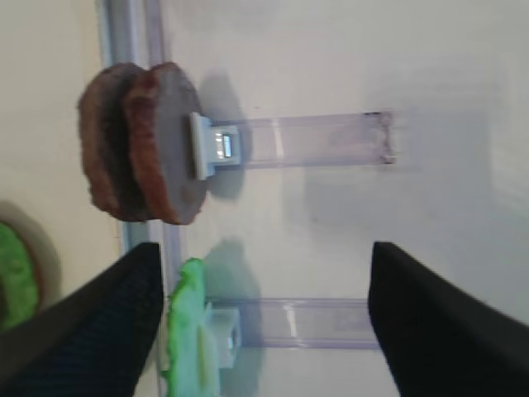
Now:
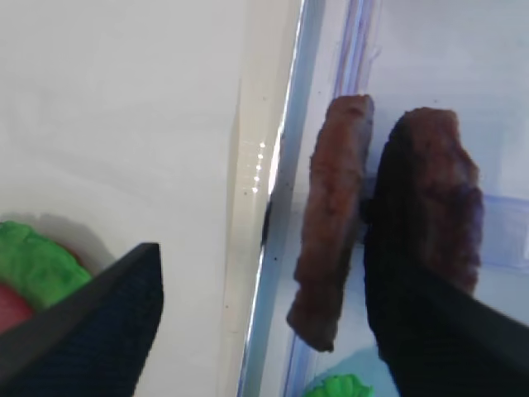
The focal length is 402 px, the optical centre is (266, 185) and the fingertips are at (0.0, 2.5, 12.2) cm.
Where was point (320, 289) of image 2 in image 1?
[93, 174]
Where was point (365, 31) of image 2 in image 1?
[160, 23]
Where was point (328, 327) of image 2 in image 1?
[108, 197]
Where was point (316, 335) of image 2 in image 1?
[104, 203]
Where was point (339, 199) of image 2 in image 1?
[89, 119]
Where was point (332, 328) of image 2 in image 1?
[115, 199]
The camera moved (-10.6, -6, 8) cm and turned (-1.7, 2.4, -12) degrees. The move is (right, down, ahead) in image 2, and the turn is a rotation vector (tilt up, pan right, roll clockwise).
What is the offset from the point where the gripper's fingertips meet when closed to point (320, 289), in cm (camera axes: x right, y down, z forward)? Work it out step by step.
Match in image 1: (93, 174)
Lens distortion: small
Corrected for the turn = (93, 174) rotated by (1.7, -2.4, 12) degrees = (80, 124)
Shift in x = 80 - 320 = -240 px
Pixels from centre = 80 - 266 = -186 px
Depth = (focal length × move right - pixels from centre × move ahead) / shift = (402 × (-10.6) - (-186) × 8) / (-240) = (-4261.2 - (-1488)) / (-240) = -2773.2 / (-240) = 11.6 cm
Right of the camera = (x - centre x) × depth / focal length = (320 - 266) × 11.6 / 402 = 1.6 cm
Down from the camera = (y - centre y) × depth / focal length = (289 - 185) × 11.6 / 402 = 3.0 cm
Offset = (right, down, depth) - fingertips = (1.6, 3.0, 11.6) - (0.0, 2.5, 12.2) = (1.6, 0.5, -0.6) cm
Would the fingertips close on that exact spot? yes
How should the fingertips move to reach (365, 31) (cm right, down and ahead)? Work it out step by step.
Match in image 1: (160, 23)
Lens distortion: small
Corrected for the turn = (160, 23) rotated by (1.7, -2.4, 12) degrees = (179, -14)
Shift in x = 179 - 365 = -186 px
Pixels from centre = 179 - 266 = -87 px
Depth = (focal length × move right - pixels from centre × move ahead) / shift = (402 × (-10.6) - (-87) × 8) / (-186) = (-4261.2 - (-696)) / (-186) = -3565.2 / (-186) = 19.2 cm
Right of the camera = (x - centre x) × depth / focal length = (365 - 266) × 19.2 / 402 = 4.7 cm
Down from the camera = (y - centre y) × depth / focal length = (31 - 185) × 19.2 / 402 = -7.4 cm
Offset = (right, down, depth) - fingertips = (4.7, -7.4, 19.2) - (0.0, 2.5, 12.2) = (4.7, -9.9, 7.0) cm
Would the fingertips close on that exact spot? no
